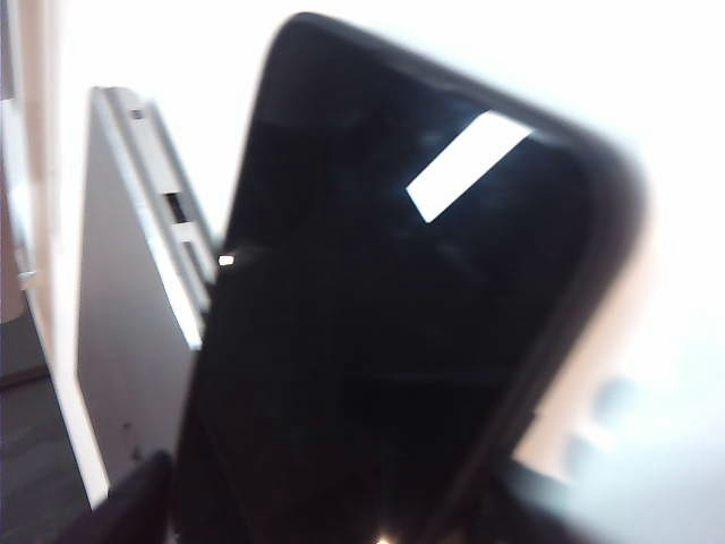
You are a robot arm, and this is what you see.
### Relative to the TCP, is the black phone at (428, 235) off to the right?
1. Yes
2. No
1.

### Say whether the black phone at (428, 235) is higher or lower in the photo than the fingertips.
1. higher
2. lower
1.

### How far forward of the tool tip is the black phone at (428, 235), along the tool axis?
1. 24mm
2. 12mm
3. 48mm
2.

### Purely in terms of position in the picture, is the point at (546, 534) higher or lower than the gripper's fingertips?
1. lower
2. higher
1.

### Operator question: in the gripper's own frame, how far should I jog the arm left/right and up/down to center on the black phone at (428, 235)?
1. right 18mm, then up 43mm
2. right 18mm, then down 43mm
1.

